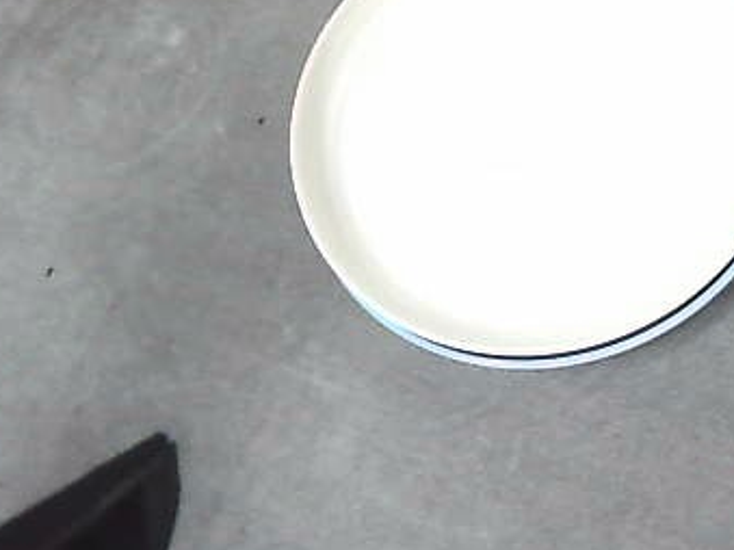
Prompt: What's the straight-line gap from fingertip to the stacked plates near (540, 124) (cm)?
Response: approx 31 centimeters

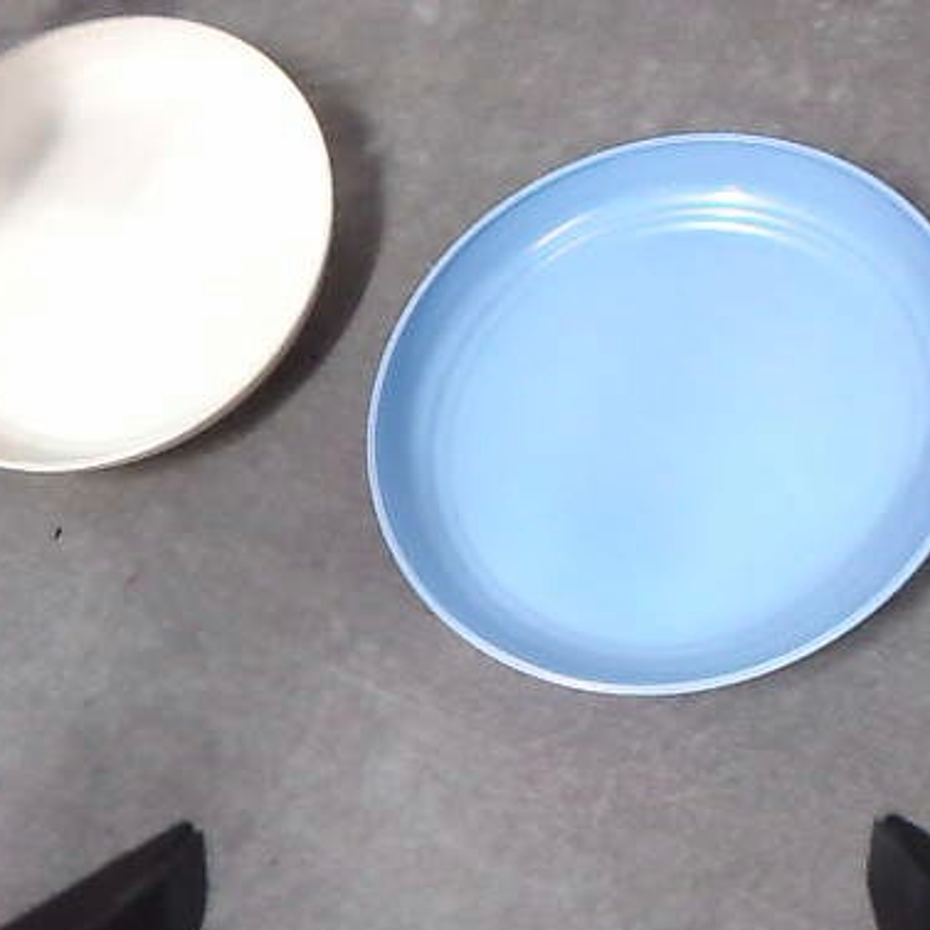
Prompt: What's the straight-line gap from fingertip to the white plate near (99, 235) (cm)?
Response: approx 44 centimeters

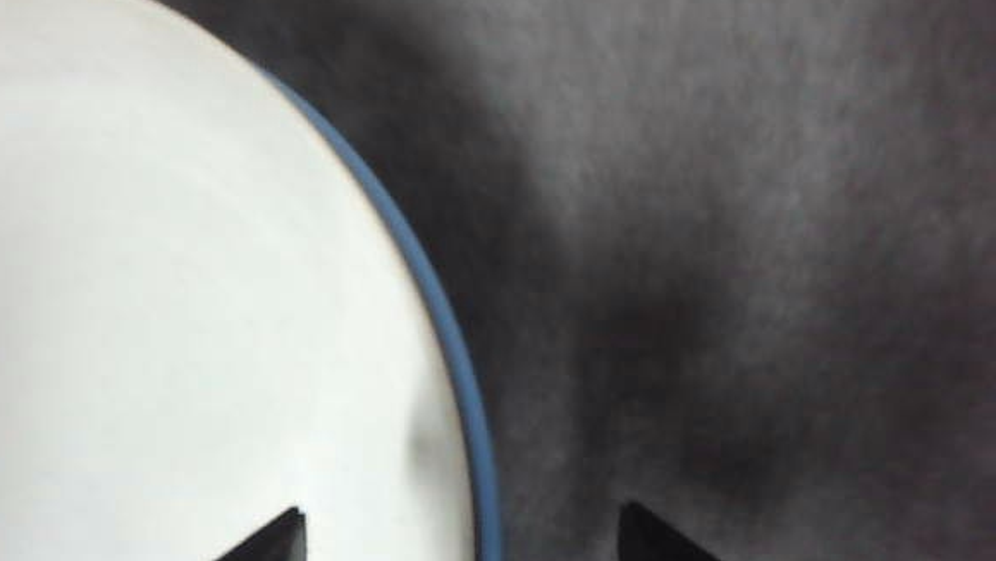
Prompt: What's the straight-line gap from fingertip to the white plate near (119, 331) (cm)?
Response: approx 9 centimeters

